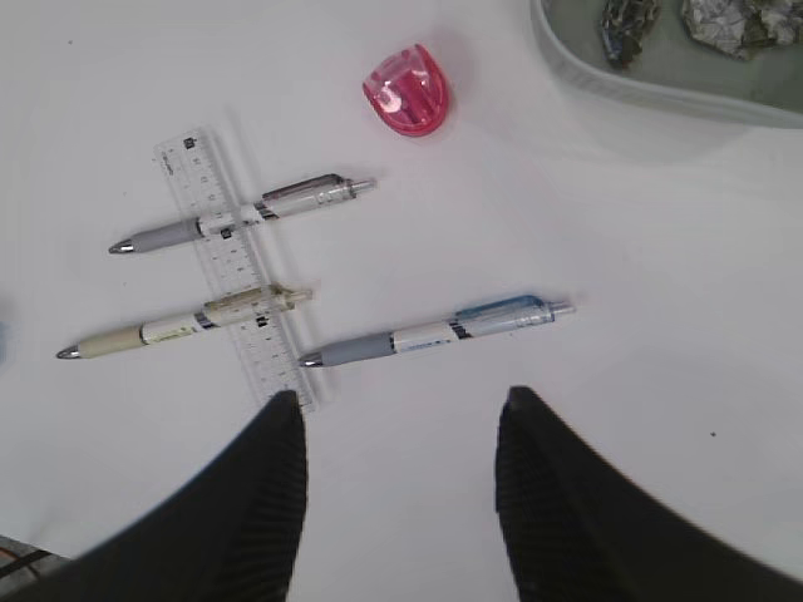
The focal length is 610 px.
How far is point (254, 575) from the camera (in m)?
0.08
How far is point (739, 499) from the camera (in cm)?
32.2
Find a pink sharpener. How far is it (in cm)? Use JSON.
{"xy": [405, 88], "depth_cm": 30.4}
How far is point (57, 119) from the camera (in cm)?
34.5
